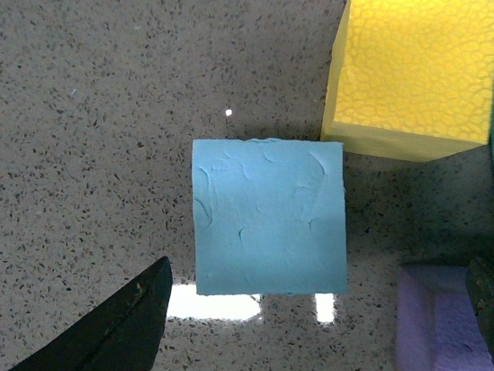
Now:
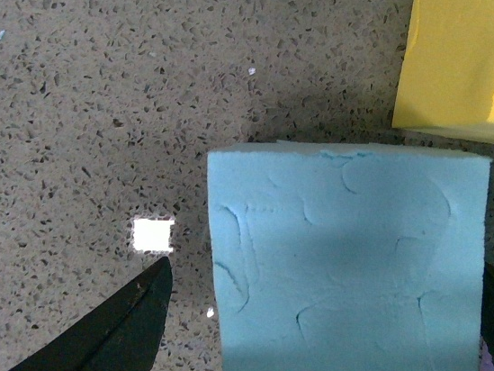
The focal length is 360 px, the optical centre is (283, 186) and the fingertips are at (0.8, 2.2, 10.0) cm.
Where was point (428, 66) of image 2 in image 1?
[328, 103]
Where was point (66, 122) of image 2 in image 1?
[107, 144]
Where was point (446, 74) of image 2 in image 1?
[330, 104]
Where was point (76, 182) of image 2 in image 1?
[109, 183]
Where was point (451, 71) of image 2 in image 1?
[331, 102]
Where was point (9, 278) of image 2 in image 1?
[55, 252]
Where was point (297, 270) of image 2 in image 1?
[239, 204]
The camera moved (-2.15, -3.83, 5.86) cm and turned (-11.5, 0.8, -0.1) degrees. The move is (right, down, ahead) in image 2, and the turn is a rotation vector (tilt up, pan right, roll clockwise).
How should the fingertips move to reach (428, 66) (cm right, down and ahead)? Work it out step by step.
In image 1: (328, 103)
Lens distortion: small
Without the rotation = (328, 103) rotated by (11.5, -0.8, 0.1) degrees = (326, 22)
Disparity in x = 326 - 428 = -102 px
Pixels from centre = 326 - 283 = 43 px
Depth = (focal length · move right - pixels from centre · move ahead) / disparity = (360 · (-2.15) - 43 · 5.86) / (-102) = (-774 - 251.98) / (-102) = -1025.98 / (-102) = 10.1 cm
Right of the camera = (x - centre x) · depth / focal length = (428 - 283) · 10.1 / 360 = 4.1 cm
Down from the camera = (y - centre y) · depth / focal length = (66 - 186) · 10.1 / 360 = -3.4 cm
From the fingertips = (right, down, depth) - fingertips = (4.1, -3.4, 10.1) - (0.8, 2.2, 10.0) = (3.3, -5.6, 0.1) cm
Would closing now pinch that exact spot? no
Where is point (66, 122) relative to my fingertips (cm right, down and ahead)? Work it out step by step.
In image 1: (107, 144)
Lens distortion: small
Without the rotation = (107, 144) rotated by (11.5, -0.8, 0.1) degrees = (93, 67)
Disparity in y = 67 - 122 = -55 px
Pixels from centre = 67 - 186 = -119 px
Depth = (focal length · move down - pixels from centre · move ahead) / disparity = (360 · (-3.83) - (-119) · 5.86) / (-55) = (-1378.8 - (-697.34)) / (-55) = -681.46 / (-55) = 12.4 cm
Right of the camera = (x - centre x) · depth / focal length = (66 - 283) · 12.4 / 360 = -7.5 cm
Down from the camera = (y - centre y) · depth / focal length = (122 - 186) · 12.4 / 360 = -2.2 cm
From the fingertips = (right, down, depth) - fingertips = (-7.5, -2.2, 12.4) - (0.8, 2.2, 10.0) = (-8.3, -4.4, 2.4) cm
Would closing now pinch that exact spot? no
